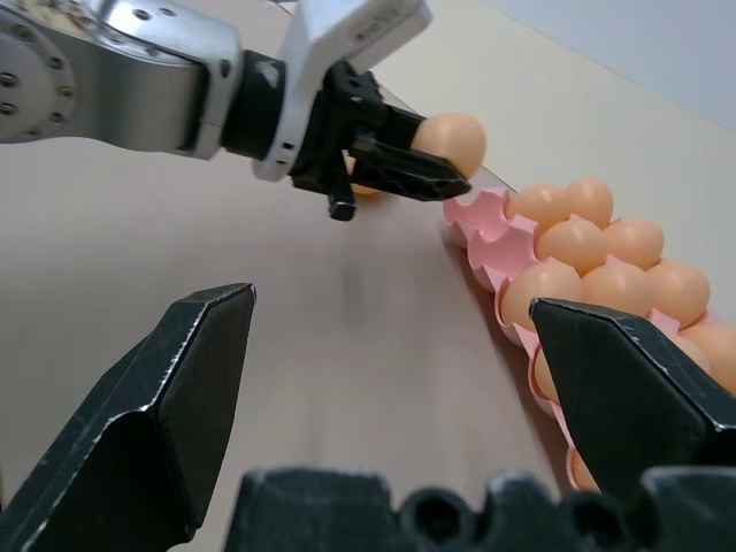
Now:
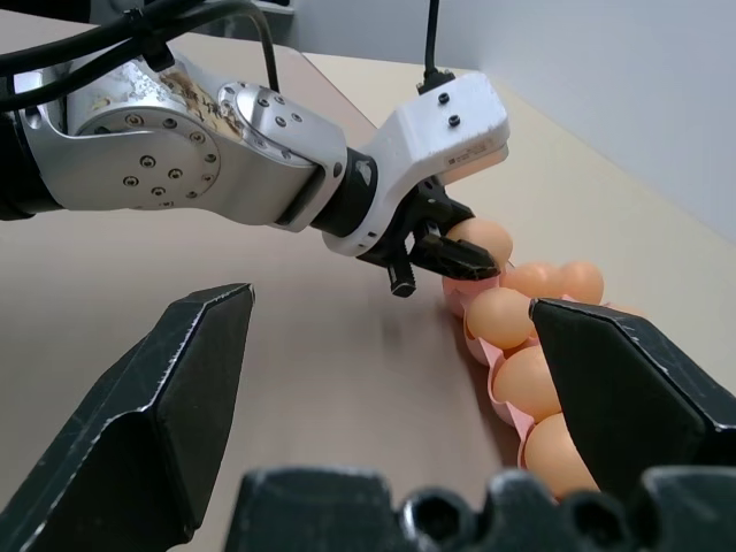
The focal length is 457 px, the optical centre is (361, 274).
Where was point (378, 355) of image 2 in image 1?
[385, 294]
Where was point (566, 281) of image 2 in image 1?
[572, 200]
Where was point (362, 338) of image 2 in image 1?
[368, 279]
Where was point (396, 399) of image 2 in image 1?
[405, 334]
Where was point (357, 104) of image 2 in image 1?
hidden
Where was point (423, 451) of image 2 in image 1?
[436, 380]
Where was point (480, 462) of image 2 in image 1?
[493, 386]
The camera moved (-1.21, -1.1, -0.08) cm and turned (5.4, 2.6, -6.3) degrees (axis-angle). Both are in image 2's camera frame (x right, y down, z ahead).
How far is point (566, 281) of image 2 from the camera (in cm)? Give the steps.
Match in image 1: (572, 200)
Lens distortion: small
With the camera's turn undone = (572, 200) rotated by (-5.4, -2.6, 6.3) degrees = (550, 266)
Disparity in x = 550 - 566 = -16 px
Pixels from centre = 550 - 361 = 189 px
Depth = (focal length * move right - pixels from centre * move ahead) / disparity = (457 * (-1.21) - 189 * (-0.08)) / (-16) = (-552.97 - (-15.12)) / (-16) = -537.85 / (-16) = 33.6 cm
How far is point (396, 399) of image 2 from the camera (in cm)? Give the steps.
Match in image 1: (405, 334)
Lens distortion: small
With the camera's turn undone = (405, 334) rotated by (-5.4, -2.6, 6.3) degrees = (375, 382)
Disparity in x = 375 - 396 = -21 px
Pixels from centre = 375 - 361 = 14 px
Depth = (focal length * move right - pixels from centre * move ahead) / disparity = (457 * (-1.21) - 14 * (-0.08)) / (-21) = (-552.97 - (-1.12)) / (-21) = -551.85 / (-21) = 26.3 cm
